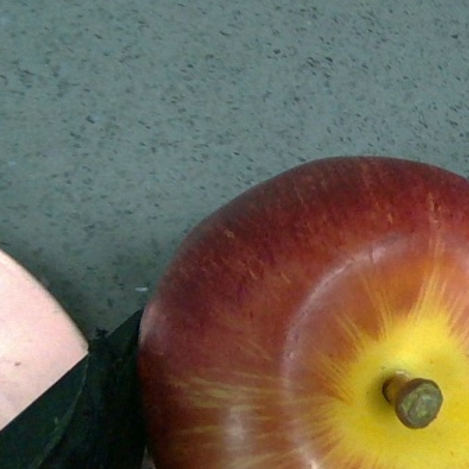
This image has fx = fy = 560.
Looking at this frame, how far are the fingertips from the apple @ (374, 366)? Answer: It measures 29 mm.
